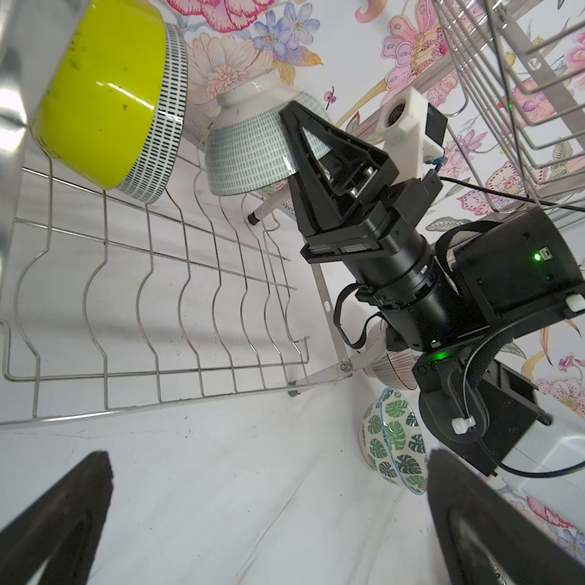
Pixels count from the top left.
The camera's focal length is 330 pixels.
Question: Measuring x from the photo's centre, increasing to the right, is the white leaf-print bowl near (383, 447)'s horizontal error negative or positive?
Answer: positive

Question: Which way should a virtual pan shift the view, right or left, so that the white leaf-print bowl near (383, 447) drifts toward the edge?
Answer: left

